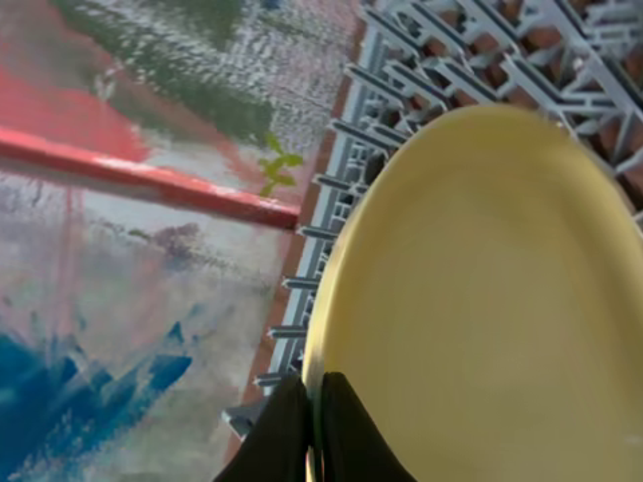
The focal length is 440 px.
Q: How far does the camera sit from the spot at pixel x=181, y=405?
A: About 56.8 cm.
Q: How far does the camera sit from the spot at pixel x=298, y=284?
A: About 43.2 cm.
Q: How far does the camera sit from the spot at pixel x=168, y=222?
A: About 48.4 cm.
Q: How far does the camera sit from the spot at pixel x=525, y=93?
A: About 34.9 cm.
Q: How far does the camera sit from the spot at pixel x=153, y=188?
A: About 46.1 cm.
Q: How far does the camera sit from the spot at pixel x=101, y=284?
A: About 45.6 cm.
